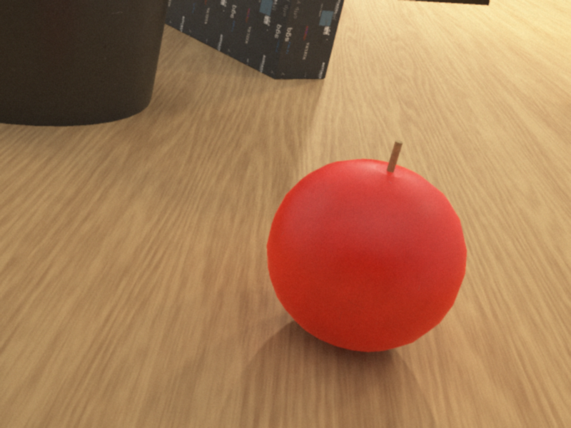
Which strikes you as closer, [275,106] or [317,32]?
[275,106]

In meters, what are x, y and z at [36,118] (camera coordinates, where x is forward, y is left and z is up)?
(0.366, 0.125, 0.048)

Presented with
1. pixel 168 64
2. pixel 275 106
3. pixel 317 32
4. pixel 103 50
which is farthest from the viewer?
pixel 317 32

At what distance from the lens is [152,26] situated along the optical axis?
0.398m

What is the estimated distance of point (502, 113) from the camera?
62.5 centimetres

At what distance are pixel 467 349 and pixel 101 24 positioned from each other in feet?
0.768

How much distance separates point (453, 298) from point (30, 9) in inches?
9.33

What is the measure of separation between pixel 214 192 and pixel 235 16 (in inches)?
11.01

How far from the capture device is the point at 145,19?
0.387 metres

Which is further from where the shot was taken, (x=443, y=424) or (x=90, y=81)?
(x=90, y=81)

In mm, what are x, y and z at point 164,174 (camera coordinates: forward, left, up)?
(349, 58, 19)

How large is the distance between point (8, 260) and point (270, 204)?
0.426 ft

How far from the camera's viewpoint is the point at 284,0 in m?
0.539

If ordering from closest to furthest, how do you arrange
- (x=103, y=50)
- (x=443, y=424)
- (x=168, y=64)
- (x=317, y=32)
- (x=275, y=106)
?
1. (x=443, y=424)
2. (x=103, y=50)
3. (x=275, y=106)
4. (x=168, y=64)
5. (x=317, y=32)

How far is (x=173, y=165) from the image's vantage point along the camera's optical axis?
361 millimetres

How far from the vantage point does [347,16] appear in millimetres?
928

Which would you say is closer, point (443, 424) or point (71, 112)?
point (443, 424)

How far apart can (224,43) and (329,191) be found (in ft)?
1.301

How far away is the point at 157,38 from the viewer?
1.354 ft

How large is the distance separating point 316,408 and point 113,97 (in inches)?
9.19

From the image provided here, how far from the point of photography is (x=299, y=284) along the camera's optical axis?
225 millimetres

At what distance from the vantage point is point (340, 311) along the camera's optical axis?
221mm

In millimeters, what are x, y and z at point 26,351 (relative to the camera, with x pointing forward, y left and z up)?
(212, 75, -40)
